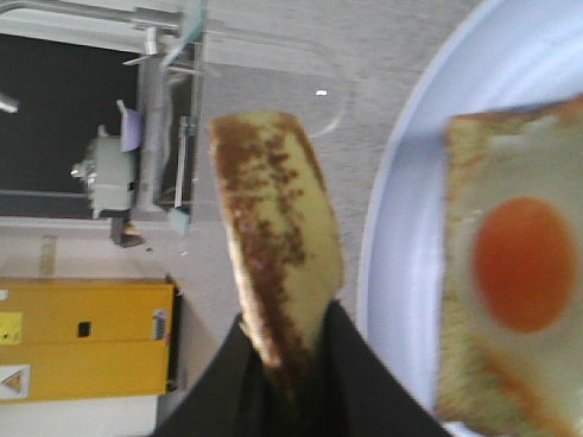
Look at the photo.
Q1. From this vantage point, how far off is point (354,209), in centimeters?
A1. About 36.5cm

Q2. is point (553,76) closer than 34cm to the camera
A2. Yes

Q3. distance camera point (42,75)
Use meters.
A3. About 1.920m

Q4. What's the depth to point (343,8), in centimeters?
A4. About 40.5cm

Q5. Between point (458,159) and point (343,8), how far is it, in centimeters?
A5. About 21.6cm

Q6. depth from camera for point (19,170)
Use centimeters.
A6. About 196.1cm

